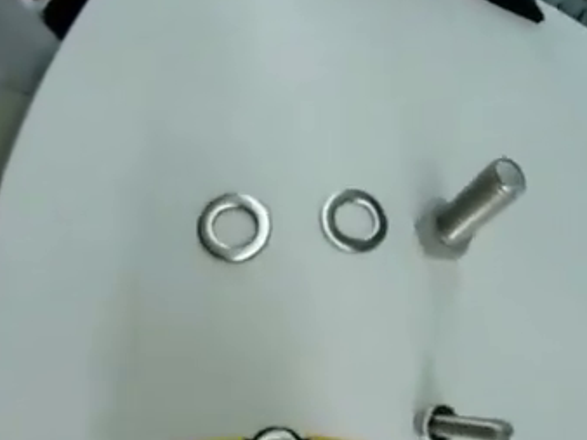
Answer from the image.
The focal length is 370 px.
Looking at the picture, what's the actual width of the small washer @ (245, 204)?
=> 3.4 cm.
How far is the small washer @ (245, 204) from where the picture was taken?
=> 18.1 cm.
